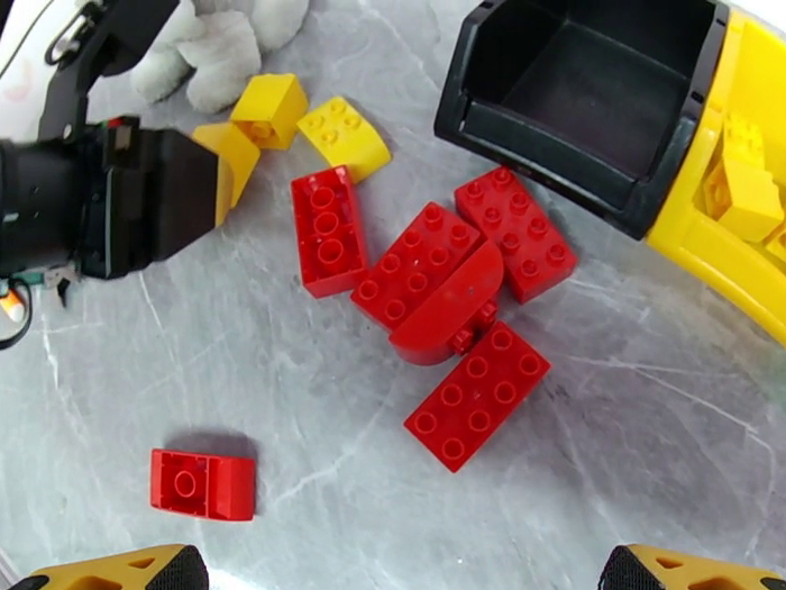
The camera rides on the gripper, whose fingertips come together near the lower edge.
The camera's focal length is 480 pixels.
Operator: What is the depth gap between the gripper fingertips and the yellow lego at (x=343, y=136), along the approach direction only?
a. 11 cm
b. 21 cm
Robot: b.
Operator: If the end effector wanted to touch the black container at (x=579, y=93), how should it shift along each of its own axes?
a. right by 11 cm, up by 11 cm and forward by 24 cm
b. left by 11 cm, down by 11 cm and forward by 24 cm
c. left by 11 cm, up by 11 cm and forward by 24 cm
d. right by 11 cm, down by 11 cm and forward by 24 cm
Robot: a.
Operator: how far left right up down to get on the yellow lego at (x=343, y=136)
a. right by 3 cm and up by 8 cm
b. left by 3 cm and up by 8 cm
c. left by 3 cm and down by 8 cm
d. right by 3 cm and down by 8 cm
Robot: b.
